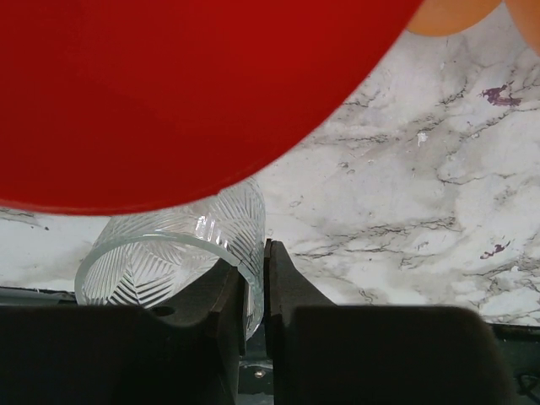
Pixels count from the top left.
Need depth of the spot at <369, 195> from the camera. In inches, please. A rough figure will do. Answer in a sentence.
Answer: The depth at the spot at <369, 195> is 9 inches.
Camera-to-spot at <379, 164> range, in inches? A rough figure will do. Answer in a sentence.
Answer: The camera sees the spot at <379, 164> at a depth of 9 inches.
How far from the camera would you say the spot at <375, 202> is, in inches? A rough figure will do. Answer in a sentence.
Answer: Judging by eye, the spot at <375, 202> is 10 inches from the camera.
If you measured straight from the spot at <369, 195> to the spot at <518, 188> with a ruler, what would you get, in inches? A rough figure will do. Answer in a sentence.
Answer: Taking depth into account, the spot at <369, 195> and the spot at <518, 188> are 4 inches apart.
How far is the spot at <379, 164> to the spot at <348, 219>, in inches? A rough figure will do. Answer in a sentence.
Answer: The real-world distance between the spot at <379, 164> and the spot at <348, 219> is approximately 2 inches.
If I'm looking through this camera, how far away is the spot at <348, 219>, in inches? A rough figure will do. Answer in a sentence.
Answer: Seen from the camera, the spot at <348, 219> lies at a depth of 10 inches.
